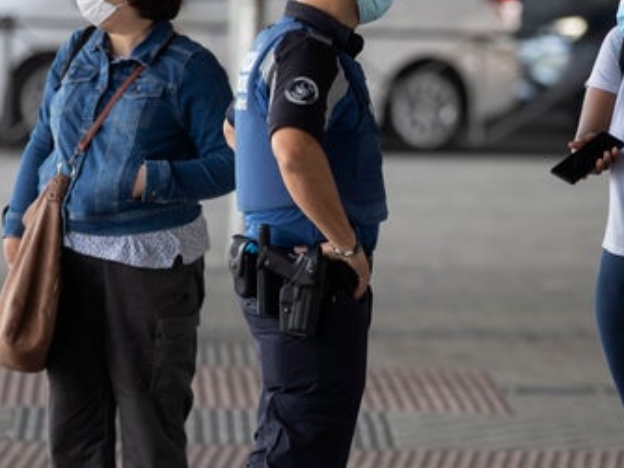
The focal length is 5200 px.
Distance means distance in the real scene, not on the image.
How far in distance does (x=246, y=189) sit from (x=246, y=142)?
117 millimetres

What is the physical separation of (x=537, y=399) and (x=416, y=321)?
3.93 metres

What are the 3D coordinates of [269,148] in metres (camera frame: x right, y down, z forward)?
(-0.10, -0.19, 11.60)

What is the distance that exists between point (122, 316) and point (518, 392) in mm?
7816

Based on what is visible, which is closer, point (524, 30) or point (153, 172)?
point (153, 172)

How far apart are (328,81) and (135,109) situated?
2.25 m

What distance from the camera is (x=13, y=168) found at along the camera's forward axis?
38.1m

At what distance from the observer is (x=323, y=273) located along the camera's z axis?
37.4 ft

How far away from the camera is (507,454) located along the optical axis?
19.0 metres

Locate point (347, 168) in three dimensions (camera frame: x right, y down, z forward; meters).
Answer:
(0.08, -0.15, 11.64)

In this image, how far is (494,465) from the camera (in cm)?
1870

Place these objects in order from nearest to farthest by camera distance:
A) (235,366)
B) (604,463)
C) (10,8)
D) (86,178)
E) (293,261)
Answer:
(293,261), (86,178), (604,463), (235,366), (10,8)

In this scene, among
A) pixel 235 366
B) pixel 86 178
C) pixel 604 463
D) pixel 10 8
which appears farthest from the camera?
pixel 10 8

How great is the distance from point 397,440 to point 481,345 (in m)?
4.27

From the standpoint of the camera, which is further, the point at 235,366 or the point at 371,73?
the point at 371,73

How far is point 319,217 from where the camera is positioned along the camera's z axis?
37.1 feet

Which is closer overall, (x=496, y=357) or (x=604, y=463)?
(x=604, y=463)

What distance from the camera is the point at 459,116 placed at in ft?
142

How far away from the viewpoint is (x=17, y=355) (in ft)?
44.4

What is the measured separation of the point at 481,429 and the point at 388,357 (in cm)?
319

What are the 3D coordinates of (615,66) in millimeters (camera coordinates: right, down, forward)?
(722, -399, 12349)

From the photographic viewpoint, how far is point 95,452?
14.0 meters

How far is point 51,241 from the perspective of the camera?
13.5 meters
